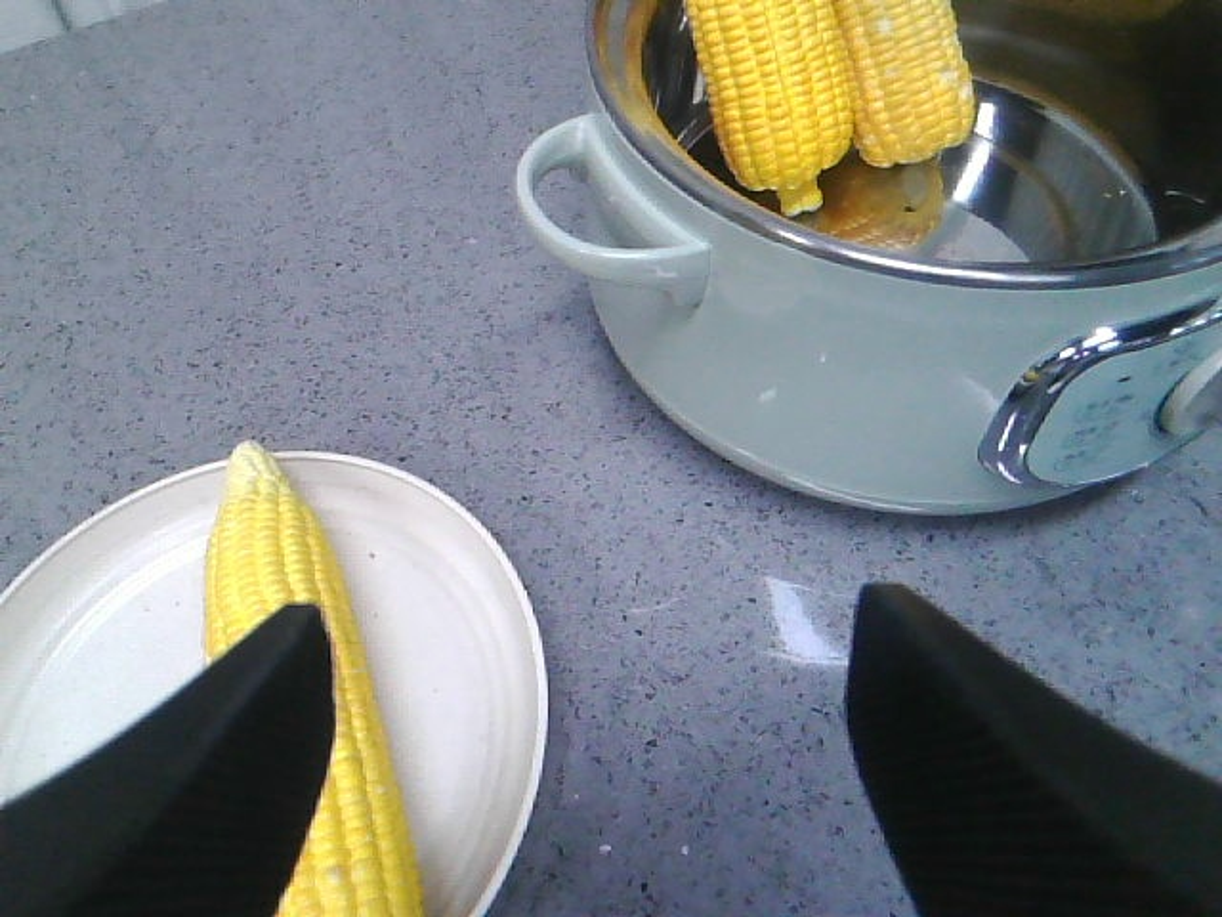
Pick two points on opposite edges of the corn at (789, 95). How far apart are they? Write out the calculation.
Physical span ≈ 4.9 cm
Edges: (713, 113), (847, 83)
Apparent span = √((847 - 713)² + (113 - 83)²) = 137 px
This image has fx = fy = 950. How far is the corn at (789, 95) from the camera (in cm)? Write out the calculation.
Distance = focal length × physical span / apparent span = 950 × 4.9 / 137 = 34.0 cm
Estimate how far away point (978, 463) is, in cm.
29.0
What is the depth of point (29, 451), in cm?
39.6
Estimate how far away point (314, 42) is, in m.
0.559
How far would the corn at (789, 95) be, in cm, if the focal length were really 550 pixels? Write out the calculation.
Distance = focal length × physical span / apparent span = 550 × 4.9 / 137 = 19.7 cm
